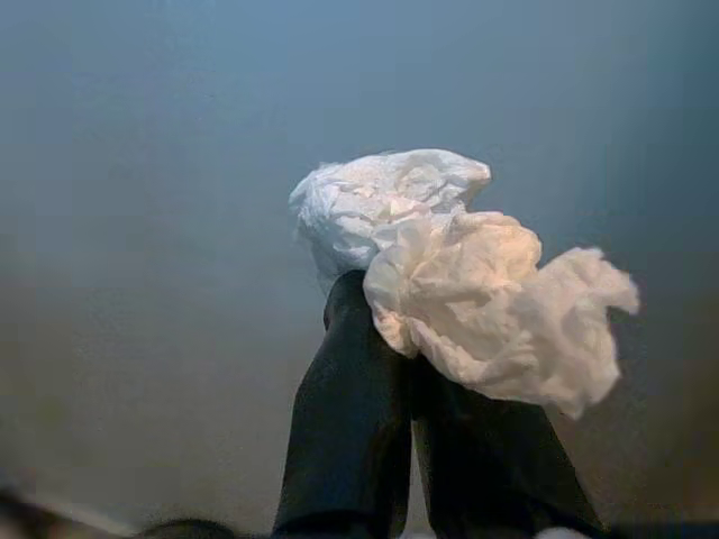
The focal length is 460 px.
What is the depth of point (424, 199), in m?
0.096
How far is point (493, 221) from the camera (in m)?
0.073
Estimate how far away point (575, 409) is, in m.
0.060
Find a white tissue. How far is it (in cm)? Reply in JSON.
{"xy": [457, 292], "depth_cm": 6.4}
